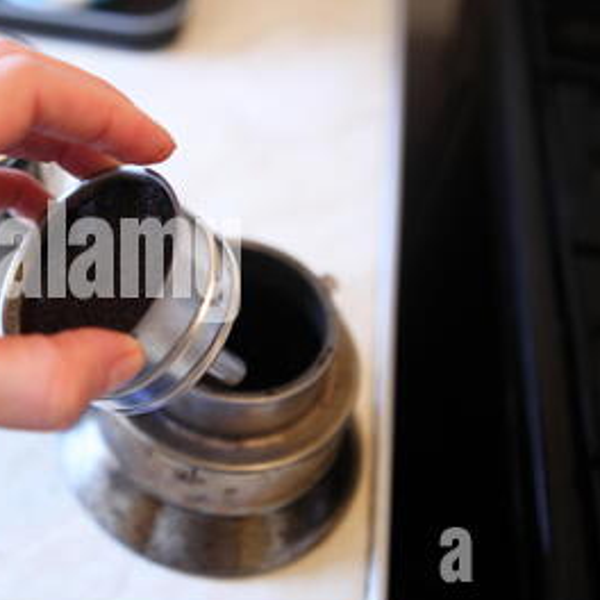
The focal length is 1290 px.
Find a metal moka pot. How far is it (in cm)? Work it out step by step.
Location: (235, 439)
Endpoints: (139, 553), (339, 317)
Size in the image = √((339 − 139)² + (553 − 317)²) = 309 px
True size ≈ 8.2 cm
Distance from the camera = focal length × true size / size in the image = 1290 × 8.2 / 309 = 34.2 cm
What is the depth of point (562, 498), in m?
0.36
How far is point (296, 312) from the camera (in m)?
0.34
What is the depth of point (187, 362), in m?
0.28
